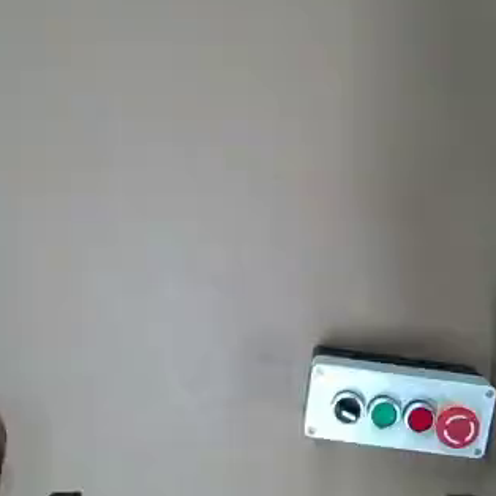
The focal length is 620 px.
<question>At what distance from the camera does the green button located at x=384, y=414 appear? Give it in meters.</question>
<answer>0.554 m or so.</answer>
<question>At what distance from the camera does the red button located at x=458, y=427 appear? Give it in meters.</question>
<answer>0.548 m or so.</answer>
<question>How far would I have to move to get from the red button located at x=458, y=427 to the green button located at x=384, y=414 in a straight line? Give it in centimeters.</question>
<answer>Roughly 6.7 cm.</answer>
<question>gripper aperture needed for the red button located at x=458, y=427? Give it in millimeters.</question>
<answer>Just about 38 mm.</answer>
